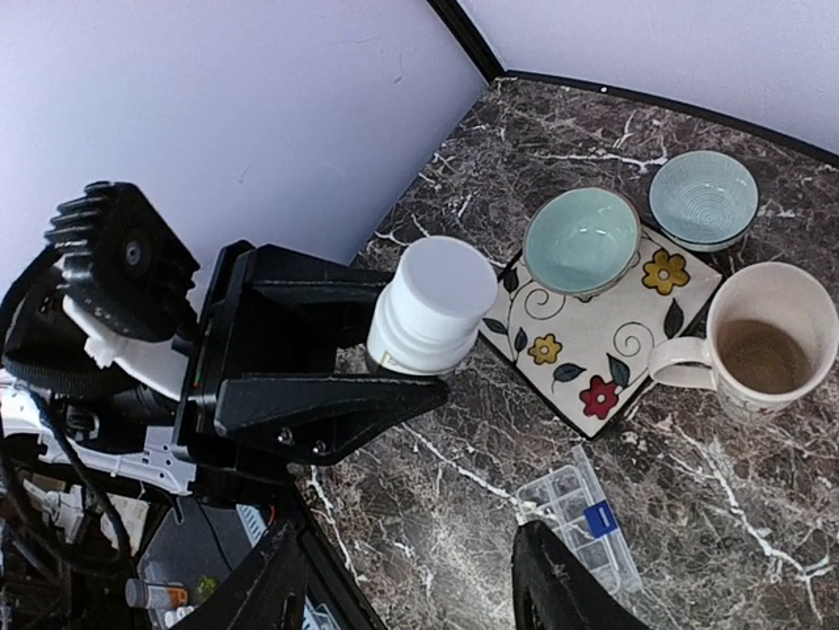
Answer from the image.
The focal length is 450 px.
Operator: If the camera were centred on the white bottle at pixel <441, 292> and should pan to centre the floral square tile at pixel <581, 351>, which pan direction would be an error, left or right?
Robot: Left.
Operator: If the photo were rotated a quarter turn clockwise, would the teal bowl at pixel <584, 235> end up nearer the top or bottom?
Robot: Bottom.
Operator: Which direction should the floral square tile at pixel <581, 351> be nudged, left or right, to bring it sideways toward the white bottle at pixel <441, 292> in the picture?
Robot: Left.
